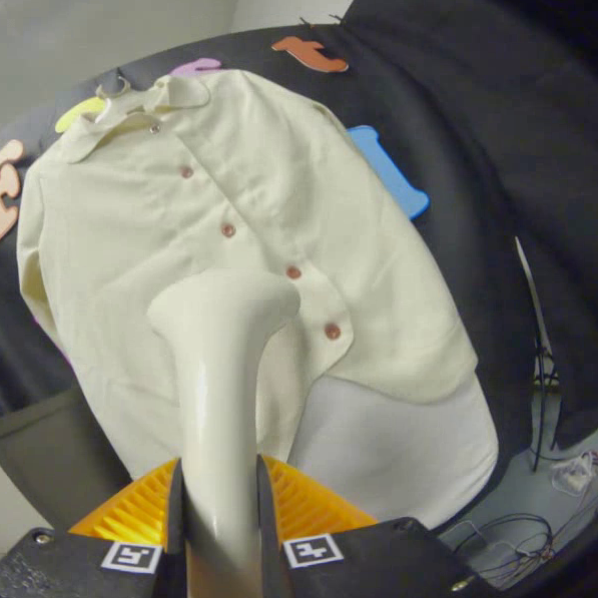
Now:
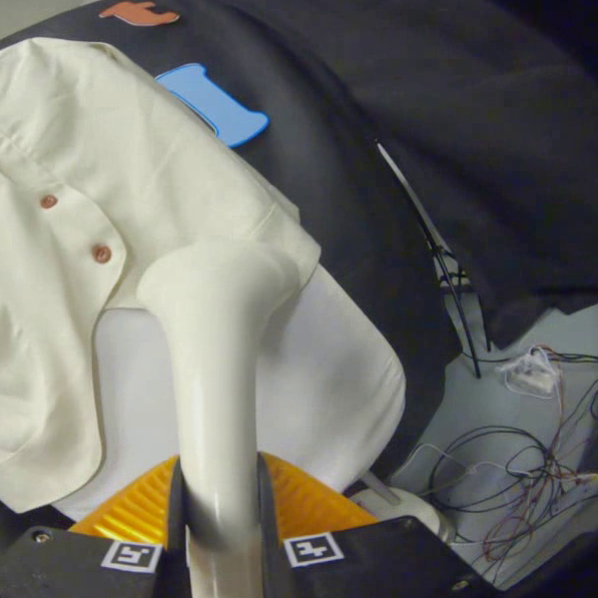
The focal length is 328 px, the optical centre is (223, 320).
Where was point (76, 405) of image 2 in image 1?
[277, 441]
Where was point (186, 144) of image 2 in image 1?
[408, 251]
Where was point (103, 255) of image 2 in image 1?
[334, 333]
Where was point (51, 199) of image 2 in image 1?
[296, 271]
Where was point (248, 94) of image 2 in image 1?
[411, 168]
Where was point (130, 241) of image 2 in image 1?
[356, 327]
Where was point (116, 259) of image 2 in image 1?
[343, 340]
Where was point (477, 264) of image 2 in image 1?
[570, 370]
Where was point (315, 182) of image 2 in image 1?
[460, 270]
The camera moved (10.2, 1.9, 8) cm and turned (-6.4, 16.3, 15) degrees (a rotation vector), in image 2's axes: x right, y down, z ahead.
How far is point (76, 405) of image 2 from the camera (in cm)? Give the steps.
In image 1: (277, 441)
Lens distortion: too large to triangulate
Estimated depth ~ 22.5 cm
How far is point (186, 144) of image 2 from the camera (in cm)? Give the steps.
In image 1: (408, 251)
Lens distortion: too large to triangulate
Estimated depth ~ 23.9 cm
